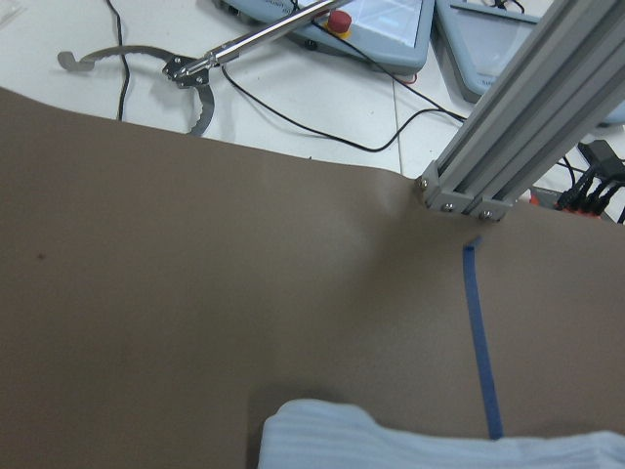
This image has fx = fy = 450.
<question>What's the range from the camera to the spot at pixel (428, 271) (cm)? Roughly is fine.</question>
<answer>32cm</answer>
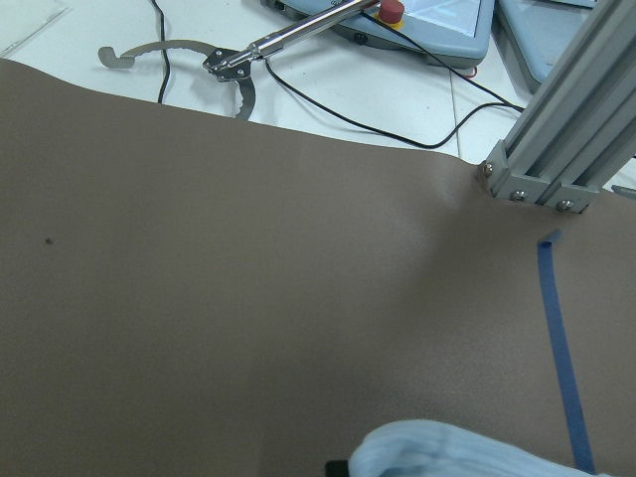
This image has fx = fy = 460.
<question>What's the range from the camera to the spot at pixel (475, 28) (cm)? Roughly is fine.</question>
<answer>58cm</answer>
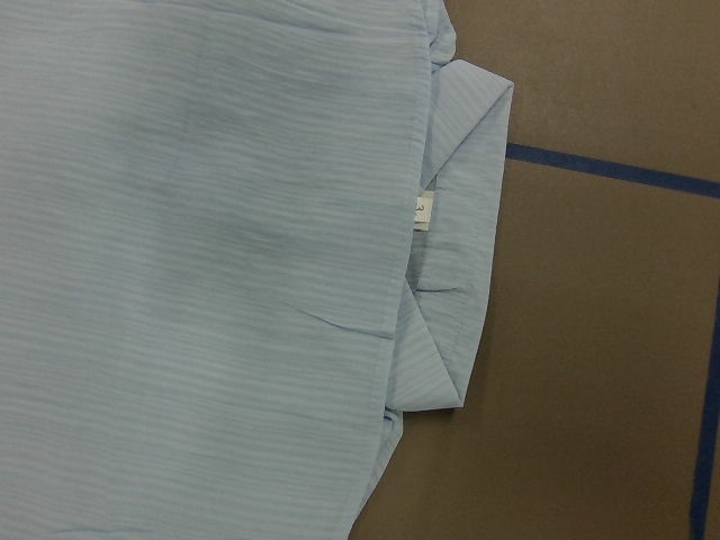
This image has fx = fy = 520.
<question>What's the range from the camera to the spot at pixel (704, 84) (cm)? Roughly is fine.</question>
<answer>33cm</answer>
